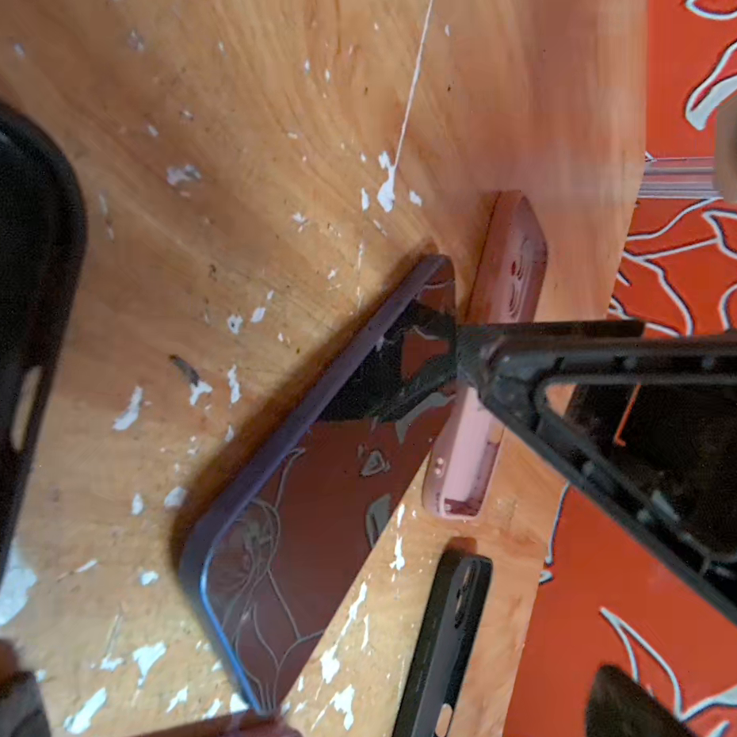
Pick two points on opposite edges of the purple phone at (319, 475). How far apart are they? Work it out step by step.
Physical size ≈ 14.6 cm
Edges: (218, 648), (447, 258)
Size in the image = sqrt((447 - 218)^2 + (648 - 258)^2) = 452 px
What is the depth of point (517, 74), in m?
0.24
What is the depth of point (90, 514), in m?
0.10
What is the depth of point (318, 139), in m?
0.14
